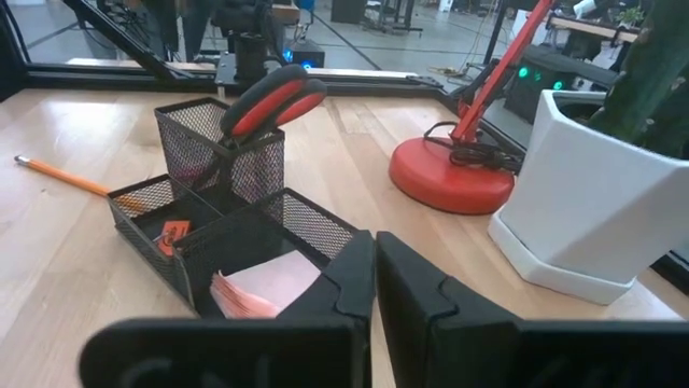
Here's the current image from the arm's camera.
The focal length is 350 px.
Need depth of point (x=164, y=259) from the camera. -> 0.239 metres.
Can you tell me which is farther away, point (x=478, y=19) or point (x=474, y=262)? -> Point (x=478, y=19).
distance camera point (x=351, y=248) -> 0.088 metres.
Guess how far point (x=84, y=276) is from the lens. -> 0.257 metres.
What's the depth to point (x=27, y=327)? -> 0.220 metres.
